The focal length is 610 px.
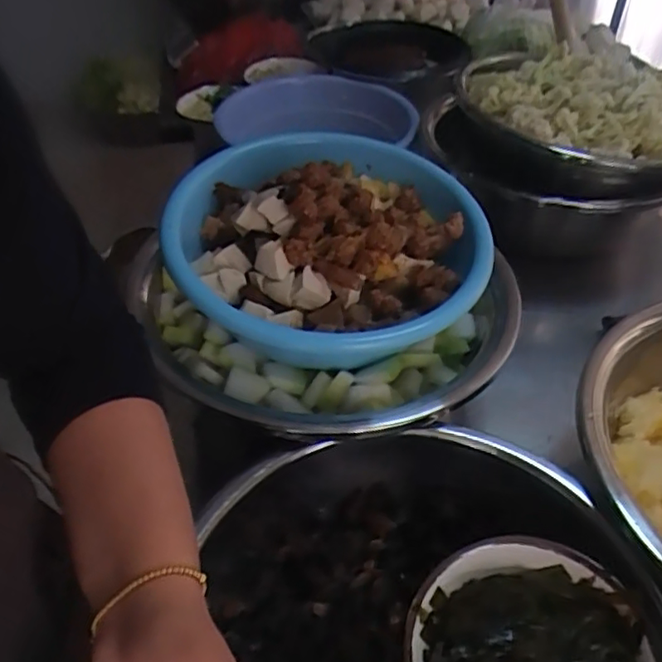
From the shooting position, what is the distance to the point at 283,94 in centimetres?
107.6

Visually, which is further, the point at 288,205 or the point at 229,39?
the point at 229,39

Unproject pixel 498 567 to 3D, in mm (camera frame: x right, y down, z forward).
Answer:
(142, 201, 520)

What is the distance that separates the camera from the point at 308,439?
538 millimetres

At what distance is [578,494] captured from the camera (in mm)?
529

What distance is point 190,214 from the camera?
69.3 centimetres

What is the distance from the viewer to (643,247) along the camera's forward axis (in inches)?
38.78

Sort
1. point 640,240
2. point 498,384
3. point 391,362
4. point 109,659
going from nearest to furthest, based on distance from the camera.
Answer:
1. point 109,659
2. point 391,362
3. point 498,384
4. point 640,240

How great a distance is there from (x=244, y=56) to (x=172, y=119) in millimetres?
353

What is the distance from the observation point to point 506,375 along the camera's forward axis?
0.808m

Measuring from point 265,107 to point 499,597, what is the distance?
0.841m

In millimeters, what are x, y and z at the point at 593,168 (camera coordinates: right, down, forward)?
(363, -224, 848)

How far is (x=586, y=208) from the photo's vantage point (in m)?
0.841

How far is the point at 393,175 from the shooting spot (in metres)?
0.732

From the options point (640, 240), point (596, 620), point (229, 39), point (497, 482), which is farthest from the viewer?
point (229, 39)

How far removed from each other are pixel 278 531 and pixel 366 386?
0.159m

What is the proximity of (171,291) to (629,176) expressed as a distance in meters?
0.642

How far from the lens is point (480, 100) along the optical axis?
0.905 m

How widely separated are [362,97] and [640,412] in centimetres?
60.1

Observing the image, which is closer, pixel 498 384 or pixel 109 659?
pixel 109 659

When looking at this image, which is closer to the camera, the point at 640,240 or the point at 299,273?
the point at 299,273

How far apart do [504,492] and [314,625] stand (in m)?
0.203

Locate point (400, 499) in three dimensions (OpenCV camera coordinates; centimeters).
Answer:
(6.7, 16.4, 59.6)
